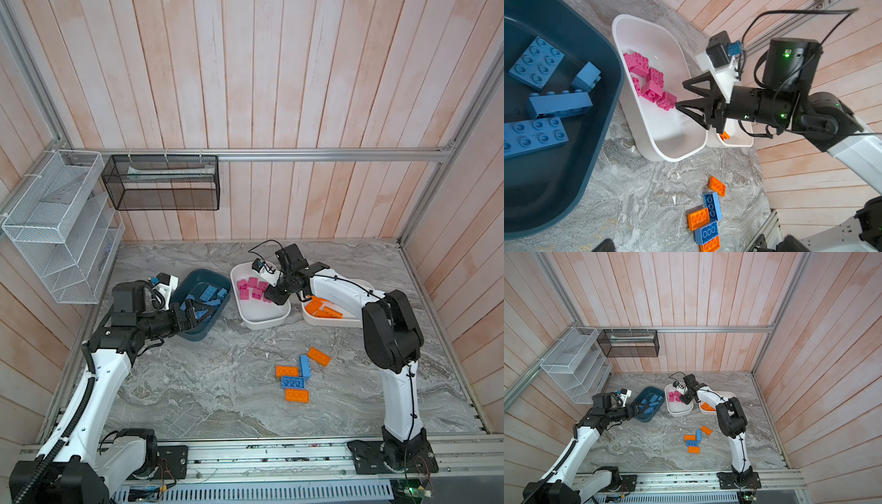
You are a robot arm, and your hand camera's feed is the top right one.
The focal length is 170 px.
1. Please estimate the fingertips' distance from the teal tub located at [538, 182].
8.7 inches.
